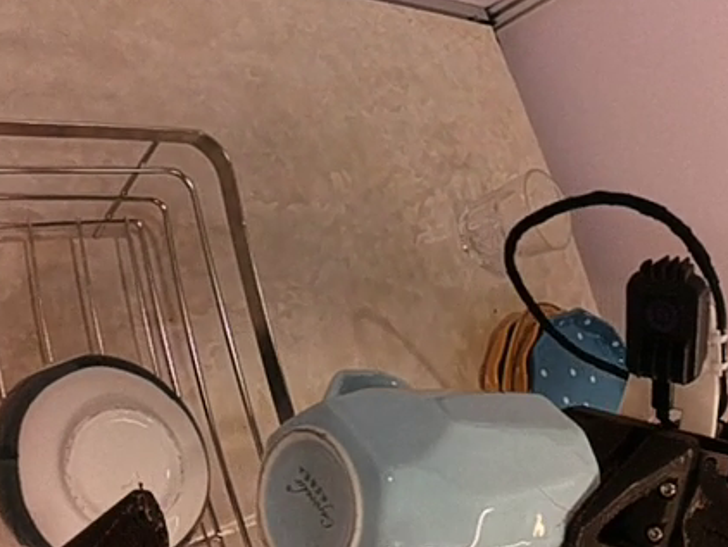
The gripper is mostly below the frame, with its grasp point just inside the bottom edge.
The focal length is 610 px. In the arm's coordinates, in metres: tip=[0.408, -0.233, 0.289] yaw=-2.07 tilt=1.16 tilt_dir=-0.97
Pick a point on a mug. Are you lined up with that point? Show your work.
Mug: at (409, 502)
Going straight down, the gripper lands at: (52, 498)
Gap right in the image ≈ 0.040 m
Gap up in the image ≈ 0.007 m
Image right, in the arm's axes = (cos(yaw), sin(yaw)) = (cos(-2.07), sin(-2.07)) = (-0.479, -0.878)
Image up, in the arm's axes = (-sin(yaw), cos(yaw)) = (0.878, -0.479)
Move = gap right × image right + gap up × image up = 0.040 × (-0.479, -0.878) + 0.007 × (0.878, -0.479) = (-0.013, -0.038) m
New position = tip + move = (0.408, -0.233) + (-0.013, -0.038) = (0.395, -0.271) m
Distance to move = √((-0.013)² + (-0.038)²) = 0.040 m
Lined up (within 0.02 m)? 0.040 ≥ 0.02, so no
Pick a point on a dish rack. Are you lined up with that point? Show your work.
Dish rack: at (30, 244)
Going straight down, the gripper lands at: (52, 498)
Gap right in the image ≈ -0.039 m
Gap up in the image ≈ 0.138 m
Image right, in the arm's axes = (cos(yaw), sin(yaw)) = (cos(-2.07), sin(-2.07)) = (-0.479, -0.878)
Image up, in the arm's axes = (-sin(yaw), cos(yaw)) = (0.878, -0.479)
Move = gap right × image right + gap up × image up = -0.039 × (-0.479, -0.878) + 0.138 × (0.878, -0.479) = (0.140, -0.032) m
New position = tip + move = (0.408, -0.233) + (0.140, -0.032) = (0.548, -0.265) m
Distance to move = √(0.140² + (-0.032)²) = 0.144 m
Lined up (within 0.02 m)? 0.144 ≥ 0.02, so no
